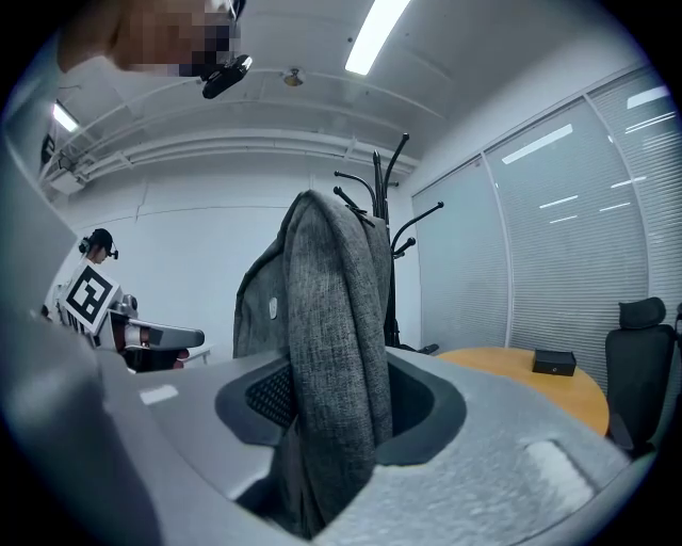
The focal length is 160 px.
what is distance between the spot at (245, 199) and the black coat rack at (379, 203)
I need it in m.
1.76 m

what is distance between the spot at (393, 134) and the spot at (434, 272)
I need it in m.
1.91 m

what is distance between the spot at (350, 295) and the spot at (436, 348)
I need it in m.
1.52 m

